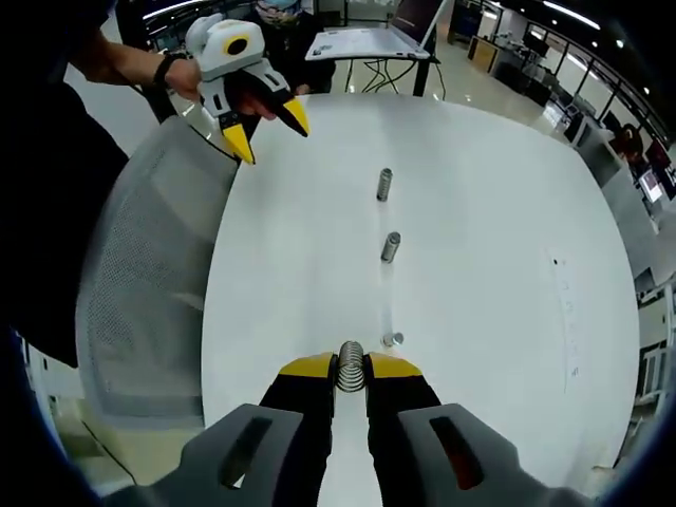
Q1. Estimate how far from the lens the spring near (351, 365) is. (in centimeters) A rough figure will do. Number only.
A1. 11

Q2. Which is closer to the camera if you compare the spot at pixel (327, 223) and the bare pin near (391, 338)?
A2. bare pin near (391, 338)

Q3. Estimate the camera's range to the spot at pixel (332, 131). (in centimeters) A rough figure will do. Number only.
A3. 39

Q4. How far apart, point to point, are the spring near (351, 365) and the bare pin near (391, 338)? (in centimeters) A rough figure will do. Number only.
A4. 10

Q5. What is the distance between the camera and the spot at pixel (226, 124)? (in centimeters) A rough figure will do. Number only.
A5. 17

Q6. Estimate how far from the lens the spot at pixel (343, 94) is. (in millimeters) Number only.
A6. 464

